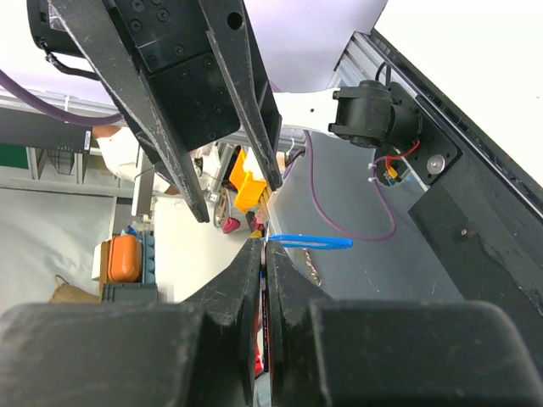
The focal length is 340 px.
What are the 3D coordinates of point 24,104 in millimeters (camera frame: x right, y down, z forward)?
(-456, -182, 613)

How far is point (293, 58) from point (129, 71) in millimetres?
622

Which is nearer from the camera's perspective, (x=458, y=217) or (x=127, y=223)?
(x=458, y=217)

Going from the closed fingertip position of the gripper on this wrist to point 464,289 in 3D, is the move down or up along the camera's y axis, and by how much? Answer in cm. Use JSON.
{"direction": "down", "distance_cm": 9.6}

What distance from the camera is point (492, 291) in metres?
0.403

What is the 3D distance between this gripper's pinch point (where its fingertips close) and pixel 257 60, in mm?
105

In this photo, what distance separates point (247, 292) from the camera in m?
0.084

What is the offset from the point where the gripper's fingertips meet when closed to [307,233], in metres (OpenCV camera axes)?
(0.094, 0.057, 0.660)

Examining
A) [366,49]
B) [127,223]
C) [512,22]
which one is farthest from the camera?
[127,223]

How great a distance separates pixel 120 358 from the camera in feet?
0.099

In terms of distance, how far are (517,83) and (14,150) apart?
9.236 feet

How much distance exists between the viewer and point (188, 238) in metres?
2.605

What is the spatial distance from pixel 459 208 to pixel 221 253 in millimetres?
2279

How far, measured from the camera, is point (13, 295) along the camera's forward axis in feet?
6.920

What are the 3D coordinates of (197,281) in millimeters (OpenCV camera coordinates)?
(-518, 564, 2388)

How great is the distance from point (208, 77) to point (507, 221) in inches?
15.42

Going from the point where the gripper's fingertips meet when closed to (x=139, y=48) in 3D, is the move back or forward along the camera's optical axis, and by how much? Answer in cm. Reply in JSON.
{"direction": "forward", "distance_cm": 2.3}

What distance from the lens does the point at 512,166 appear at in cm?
39.9

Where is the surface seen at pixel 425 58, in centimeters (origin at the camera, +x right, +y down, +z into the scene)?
(24.9, -23.1, 53.0)

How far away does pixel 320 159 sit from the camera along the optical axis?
786 millimetres

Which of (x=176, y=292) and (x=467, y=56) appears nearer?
(x=467, y=56)

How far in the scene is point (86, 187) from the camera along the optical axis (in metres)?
2.677

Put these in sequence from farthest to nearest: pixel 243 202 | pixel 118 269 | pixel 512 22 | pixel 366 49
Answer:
pixel 118 269, pixel 243 202, pixel 366 49, pixel 512 22

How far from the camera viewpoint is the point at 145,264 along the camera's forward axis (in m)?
2.351

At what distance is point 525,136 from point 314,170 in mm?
462

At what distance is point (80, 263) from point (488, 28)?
2669 millimetres

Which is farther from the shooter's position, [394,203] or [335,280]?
[335,280]
